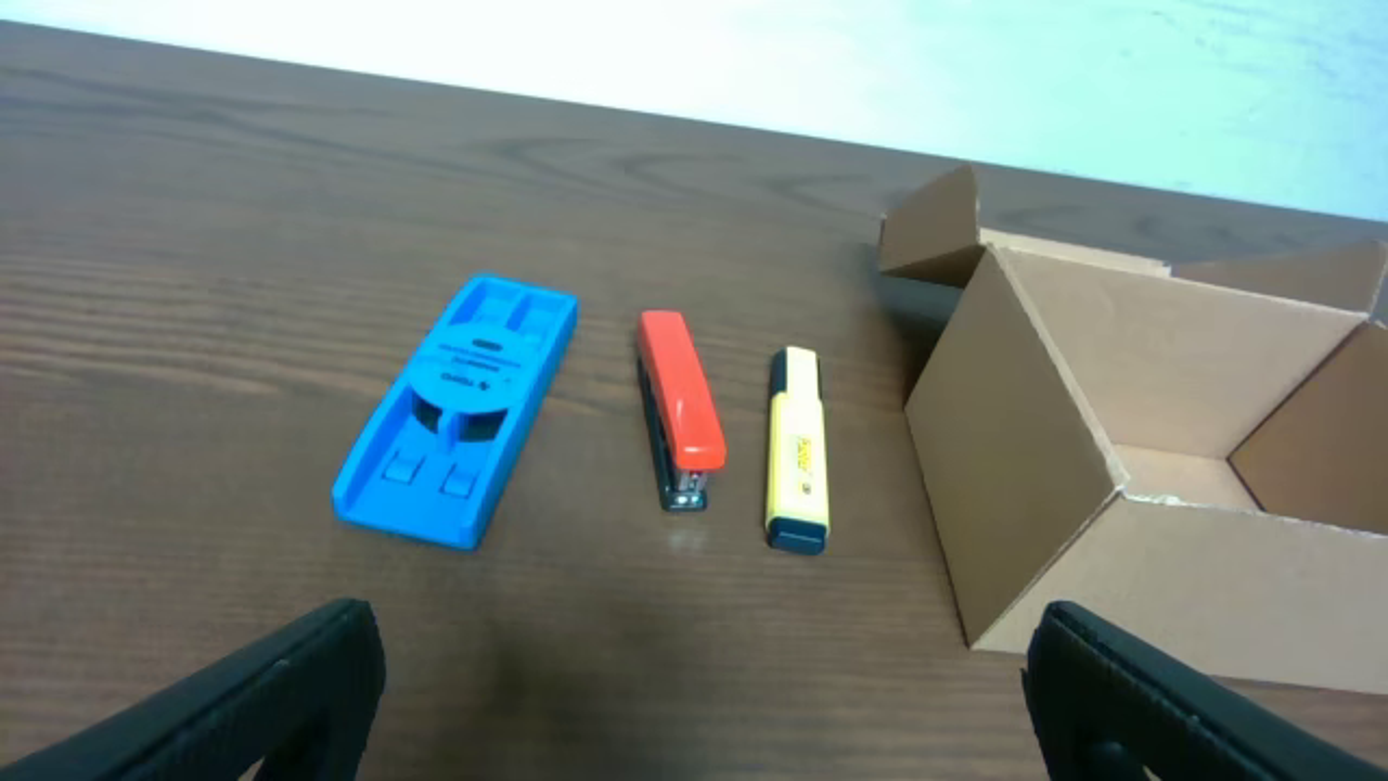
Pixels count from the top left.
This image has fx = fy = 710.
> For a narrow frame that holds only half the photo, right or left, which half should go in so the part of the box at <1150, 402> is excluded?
left
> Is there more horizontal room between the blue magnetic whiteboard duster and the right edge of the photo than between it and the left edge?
yes
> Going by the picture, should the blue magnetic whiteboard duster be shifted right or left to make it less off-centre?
right
